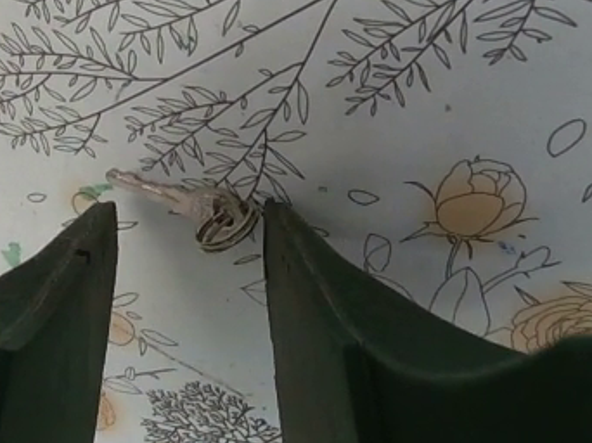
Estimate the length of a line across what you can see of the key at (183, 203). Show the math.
True size: about 3.5 cm
Opposite edges: (114, 169), (247, 236)
Apparent size = sqrt((247 - 114)^2 + (236 - 169)^2) = 149 px
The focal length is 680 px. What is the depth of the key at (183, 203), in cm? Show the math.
Distance = focal length * true size / apparent size = 680 * 3.5 / 149 = 16.0 cm
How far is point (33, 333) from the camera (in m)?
0.079
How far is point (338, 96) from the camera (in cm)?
13.2
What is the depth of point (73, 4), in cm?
14.4
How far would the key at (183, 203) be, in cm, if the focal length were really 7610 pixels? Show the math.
Distance = focal length * true size / apparent size = 7610 * 3.5 / 149 = 178.8 cm
